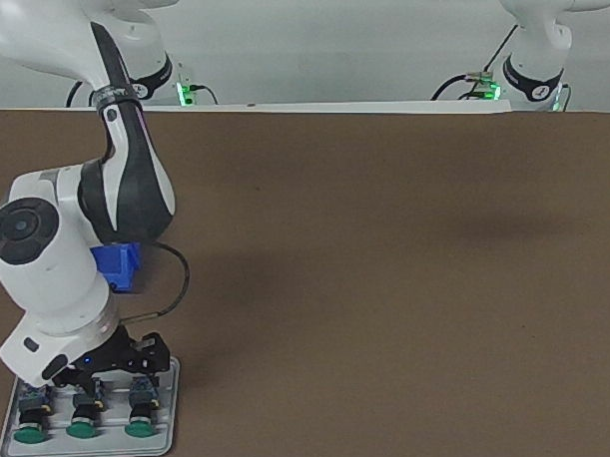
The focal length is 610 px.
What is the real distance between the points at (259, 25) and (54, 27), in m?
1.193
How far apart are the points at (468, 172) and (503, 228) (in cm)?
13.7
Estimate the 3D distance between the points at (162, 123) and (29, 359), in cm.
66.1
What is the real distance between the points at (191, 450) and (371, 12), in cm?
135.3
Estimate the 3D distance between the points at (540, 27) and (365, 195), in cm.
47.4
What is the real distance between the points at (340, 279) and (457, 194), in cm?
28.5
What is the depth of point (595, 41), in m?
1.904
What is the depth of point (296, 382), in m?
0.912
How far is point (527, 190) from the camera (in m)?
1.130
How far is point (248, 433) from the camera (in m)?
0.864
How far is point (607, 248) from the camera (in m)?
1.055
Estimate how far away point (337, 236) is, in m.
1.067
